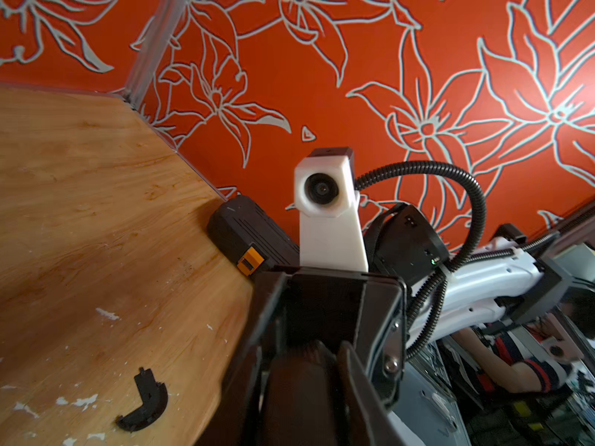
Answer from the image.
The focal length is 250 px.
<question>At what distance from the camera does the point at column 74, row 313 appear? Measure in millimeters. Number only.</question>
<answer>298</answer>
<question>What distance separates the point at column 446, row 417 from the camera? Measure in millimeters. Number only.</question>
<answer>717</answer>
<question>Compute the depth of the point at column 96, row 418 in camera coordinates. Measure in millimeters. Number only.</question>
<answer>258</answer>
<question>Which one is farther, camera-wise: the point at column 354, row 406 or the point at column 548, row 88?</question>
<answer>point at column 548, row 88</answer>
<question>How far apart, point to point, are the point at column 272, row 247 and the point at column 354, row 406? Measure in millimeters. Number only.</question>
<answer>479</answer>
